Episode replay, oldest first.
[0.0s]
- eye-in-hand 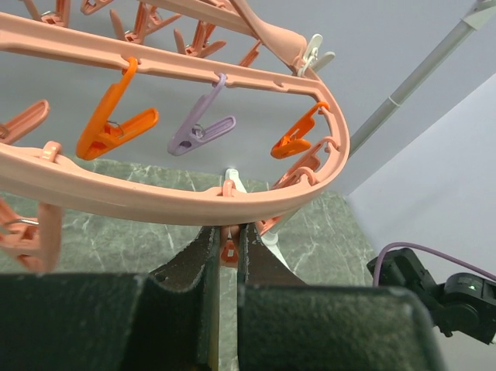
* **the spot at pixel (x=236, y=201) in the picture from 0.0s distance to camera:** 0.121 metres
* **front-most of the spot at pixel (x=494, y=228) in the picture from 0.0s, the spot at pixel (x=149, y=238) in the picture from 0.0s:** the spot at pixel (x=149, y=238) in the picture from 0.0s
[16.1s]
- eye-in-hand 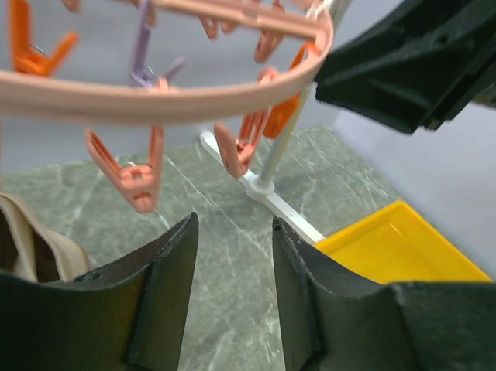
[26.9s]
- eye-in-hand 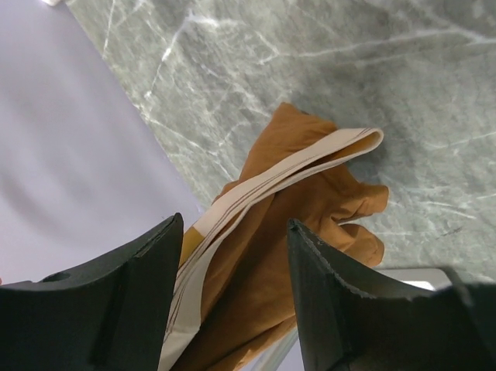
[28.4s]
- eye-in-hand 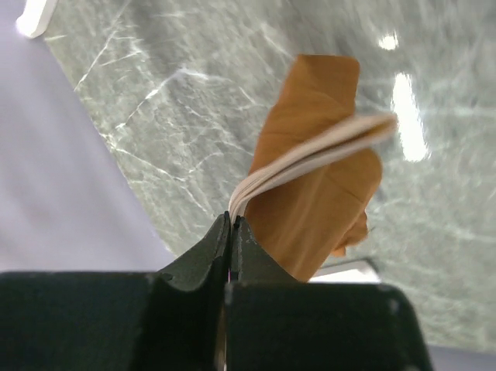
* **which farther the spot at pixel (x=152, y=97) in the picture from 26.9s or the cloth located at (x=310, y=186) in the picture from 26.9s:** the spot at pixel (x=152, y=97) in the picture from 26.9s
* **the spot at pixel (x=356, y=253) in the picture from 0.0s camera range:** 0.855 metres
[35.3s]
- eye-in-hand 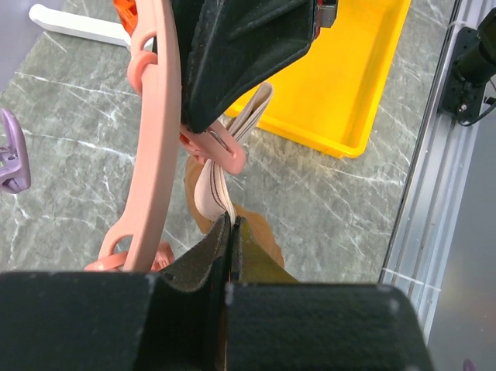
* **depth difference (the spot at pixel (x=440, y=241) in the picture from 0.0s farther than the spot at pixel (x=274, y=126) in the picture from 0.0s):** 0.144 metres
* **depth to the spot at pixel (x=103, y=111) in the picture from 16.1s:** 0.107 metres
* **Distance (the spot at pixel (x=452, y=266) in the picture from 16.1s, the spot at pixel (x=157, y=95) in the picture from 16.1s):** 0.727 metres
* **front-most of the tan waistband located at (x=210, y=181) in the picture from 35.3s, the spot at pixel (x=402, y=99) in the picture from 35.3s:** the tan waistband located at (x=210, y=181) in the picture from 35.3s
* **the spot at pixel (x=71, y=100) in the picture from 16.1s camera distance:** 0.102 metres
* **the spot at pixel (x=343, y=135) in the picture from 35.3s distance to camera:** 0.528 metres
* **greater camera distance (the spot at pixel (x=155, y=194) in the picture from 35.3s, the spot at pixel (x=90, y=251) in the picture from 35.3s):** the spot at pixel (x=90, y=251) in the picture from 35.3s
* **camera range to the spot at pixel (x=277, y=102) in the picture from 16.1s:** 0.160 metres
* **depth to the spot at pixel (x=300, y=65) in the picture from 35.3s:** 0.557 metres
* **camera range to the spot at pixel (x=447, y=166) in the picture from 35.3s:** 0.523 metres
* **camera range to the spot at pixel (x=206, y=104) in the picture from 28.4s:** 0.414 metres
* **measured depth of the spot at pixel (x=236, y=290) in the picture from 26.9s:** 0.200 metres
